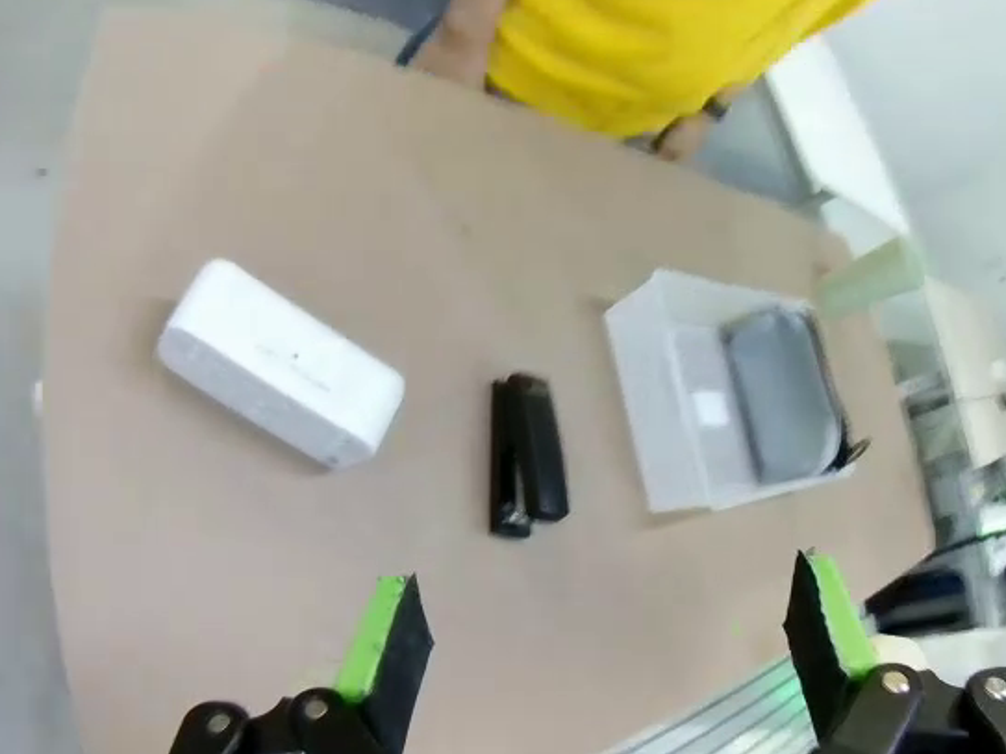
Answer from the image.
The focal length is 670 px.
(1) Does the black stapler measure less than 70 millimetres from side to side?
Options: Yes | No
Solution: Yes
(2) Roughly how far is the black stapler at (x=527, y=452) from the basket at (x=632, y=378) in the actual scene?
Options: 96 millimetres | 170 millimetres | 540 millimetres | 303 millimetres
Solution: 170 millimetres
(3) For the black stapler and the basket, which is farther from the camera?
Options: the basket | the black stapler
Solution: the basket
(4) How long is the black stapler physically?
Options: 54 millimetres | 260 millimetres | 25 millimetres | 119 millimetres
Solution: 119 millimetres
